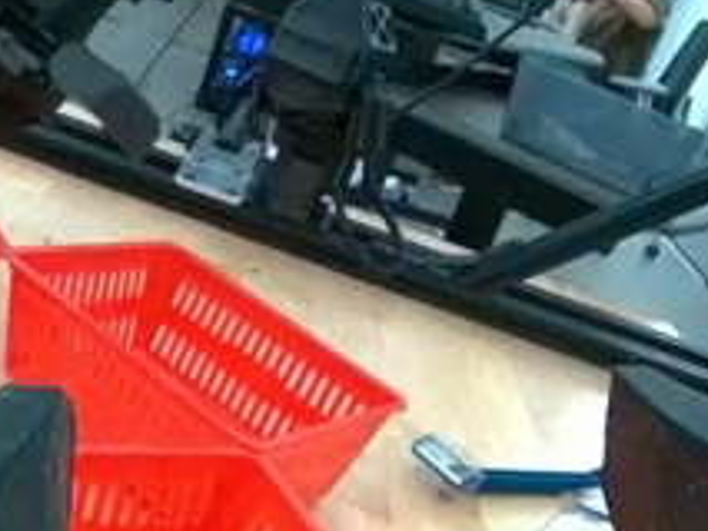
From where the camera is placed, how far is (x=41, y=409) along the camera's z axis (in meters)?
0.090

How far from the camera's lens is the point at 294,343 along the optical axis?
0.486m

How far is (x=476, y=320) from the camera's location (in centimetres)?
80.5

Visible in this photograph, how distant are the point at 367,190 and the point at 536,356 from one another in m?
0.169

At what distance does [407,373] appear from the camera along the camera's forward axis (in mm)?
665

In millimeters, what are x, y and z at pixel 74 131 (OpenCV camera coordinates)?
(-210, -101, 787)

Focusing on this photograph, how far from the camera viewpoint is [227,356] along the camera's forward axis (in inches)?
19.97

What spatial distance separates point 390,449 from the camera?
0.563 m

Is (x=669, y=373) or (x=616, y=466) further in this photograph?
(x=669, y=373)

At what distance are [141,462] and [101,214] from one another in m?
0.382

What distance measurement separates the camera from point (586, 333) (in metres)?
0.823

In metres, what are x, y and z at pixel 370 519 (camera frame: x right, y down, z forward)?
(0.006, 0.114, 0.493)

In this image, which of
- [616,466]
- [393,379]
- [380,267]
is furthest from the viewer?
[380,267]

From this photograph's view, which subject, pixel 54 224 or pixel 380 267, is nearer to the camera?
pixel 54 224

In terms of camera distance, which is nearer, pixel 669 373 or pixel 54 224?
pixel 54 224

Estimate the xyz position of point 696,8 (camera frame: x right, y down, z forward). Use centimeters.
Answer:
(124.0, -94.7, 405.6)

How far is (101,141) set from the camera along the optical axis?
31.30 inches

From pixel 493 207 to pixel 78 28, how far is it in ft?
2.536

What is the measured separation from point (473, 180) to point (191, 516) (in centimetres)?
86.4

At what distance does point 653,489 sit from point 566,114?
1.093 m

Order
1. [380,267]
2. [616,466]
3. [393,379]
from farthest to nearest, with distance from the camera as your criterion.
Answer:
[380,267] → [393,379] → [616,466]

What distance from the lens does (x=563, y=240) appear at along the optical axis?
0.802 m

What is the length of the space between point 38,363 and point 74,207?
0.263 meters
